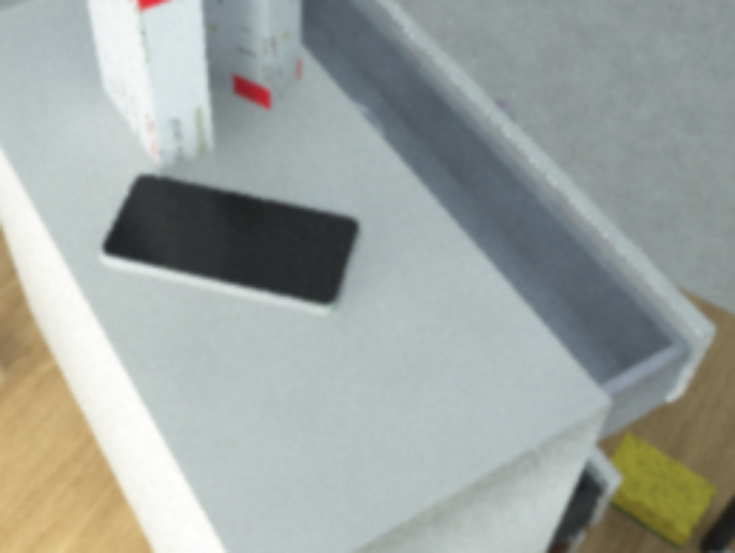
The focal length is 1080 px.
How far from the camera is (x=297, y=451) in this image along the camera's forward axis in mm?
592

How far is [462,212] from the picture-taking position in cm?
81.0

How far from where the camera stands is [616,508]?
975 millimetres

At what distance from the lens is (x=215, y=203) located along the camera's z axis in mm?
682

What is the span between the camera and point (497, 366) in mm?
631
